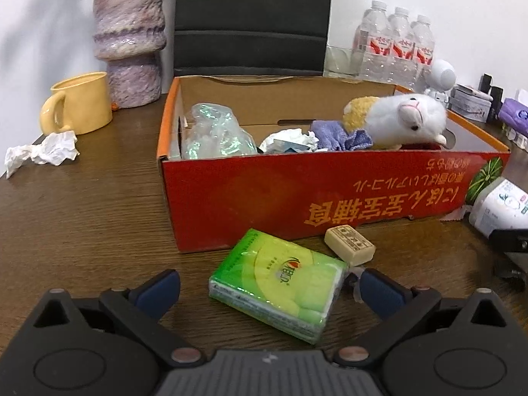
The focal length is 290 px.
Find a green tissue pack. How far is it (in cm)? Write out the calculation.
Location: (283, 283)
Endpoints: (226, 257), (331, 304)
Size in the image = sqrt((331 - 226)^2 + (304 - 257)^2) = 115 px
Actual size: about 6.3 cm
Distance from the camera = focal length * actual size / size in the image = 290 * 6.3 / 115 = 15.9 cm
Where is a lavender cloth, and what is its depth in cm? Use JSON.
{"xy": [332, 137], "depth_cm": 30.3}
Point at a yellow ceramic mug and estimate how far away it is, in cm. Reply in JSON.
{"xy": [77, 106], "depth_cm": 32.2}
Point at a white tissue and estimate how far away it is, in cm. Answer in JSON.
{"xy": [288, 135], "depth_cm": 27.4}
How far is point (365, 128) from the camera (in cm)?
27.7
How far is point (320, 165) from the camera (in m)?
0.166
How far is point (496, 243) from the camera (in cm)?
18.1
